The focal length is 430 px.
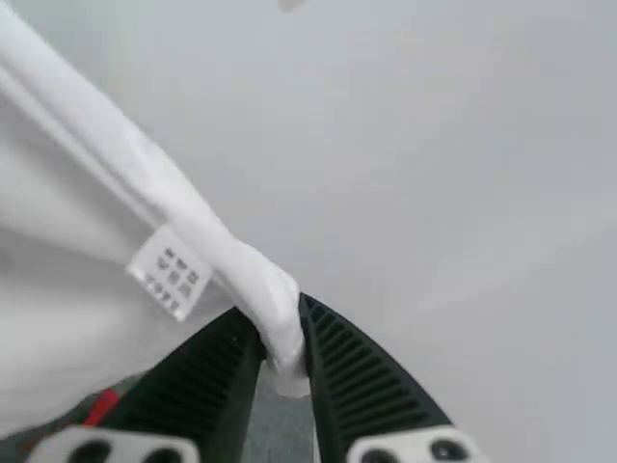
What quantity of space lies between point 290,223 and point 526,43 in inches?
14.79

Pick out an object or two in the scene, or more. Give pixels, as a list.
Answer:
- sewn-in label (171, 273)

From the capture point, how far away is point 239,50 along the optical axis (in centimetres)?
50.3

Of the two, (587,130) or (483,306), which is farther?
(483,306)

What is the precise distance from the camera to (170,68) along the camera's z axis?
1.664 ft

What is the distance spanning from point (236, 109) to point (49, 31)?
213 millimetres

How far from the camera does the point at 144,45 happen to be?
489mm

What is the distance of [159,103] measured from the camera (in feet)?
1.742

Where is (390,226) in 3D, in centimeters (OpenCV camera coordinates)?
(10.9, -0.9, 64.6)

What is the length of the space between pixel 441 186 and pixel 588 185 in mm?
202

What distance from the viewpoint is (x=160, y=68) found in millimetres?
506

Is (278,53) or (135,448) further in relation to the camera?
(278,53)

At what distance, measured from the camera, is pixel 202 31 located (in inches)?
19.11

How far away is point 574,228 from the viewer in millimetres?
643

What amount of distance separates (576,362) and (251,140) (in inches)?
23.45

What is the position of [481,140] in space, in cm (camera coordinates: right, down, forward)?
(21.7, -12.1, 57.6)

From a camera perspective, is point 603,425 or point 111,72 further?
point 603,425

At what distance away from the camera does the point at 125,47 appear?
48.9 centimetres
